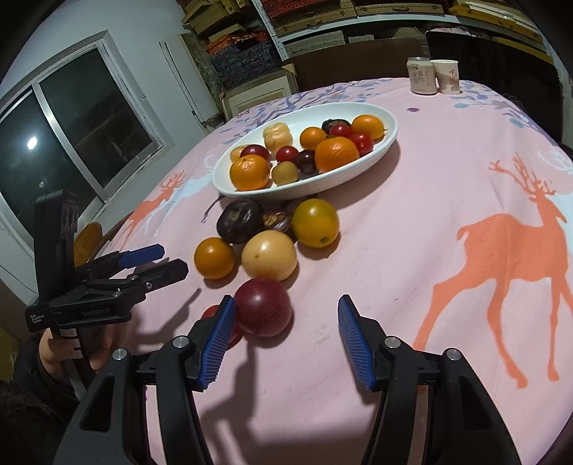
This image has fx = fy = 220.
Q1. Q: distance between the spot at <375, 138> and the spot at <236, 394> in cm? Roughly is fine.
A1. 29 cm

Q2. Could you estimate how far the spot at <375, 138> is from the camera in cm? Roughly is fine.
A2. 23 cm

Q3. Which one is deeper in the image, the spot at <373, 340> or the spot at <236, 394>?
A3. The spot at <236, 394>

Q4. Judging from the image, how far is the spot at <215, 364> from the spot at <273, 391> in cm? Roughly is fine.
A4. 6 cm

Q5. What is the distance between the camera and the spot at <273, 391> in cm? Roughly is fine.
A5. 11 cm

